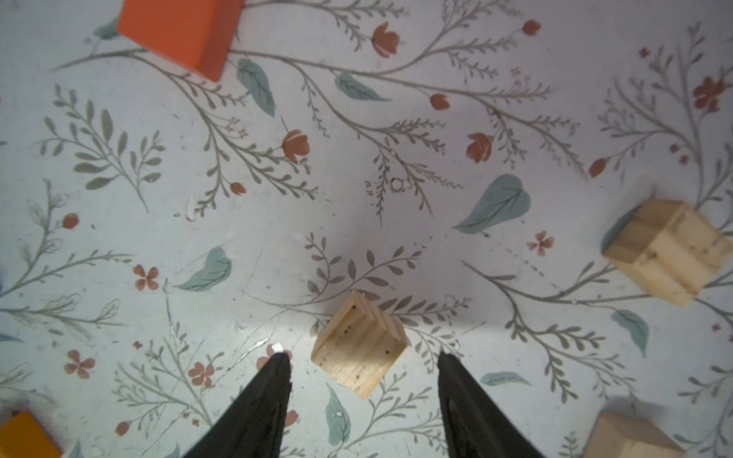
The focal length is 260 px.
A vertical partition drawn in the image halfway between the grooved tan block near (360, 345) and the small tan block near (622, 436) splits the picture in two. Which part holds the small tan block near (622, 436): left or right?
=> right
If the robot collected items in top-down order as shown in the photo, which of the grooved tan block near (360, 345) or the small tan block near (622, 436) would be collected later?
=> the small tan block
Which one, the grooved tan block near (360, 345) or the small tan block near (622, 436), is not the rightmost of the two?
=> the grooved tan block
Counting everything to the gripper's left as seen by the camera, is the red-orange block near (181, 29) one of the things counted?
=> yes
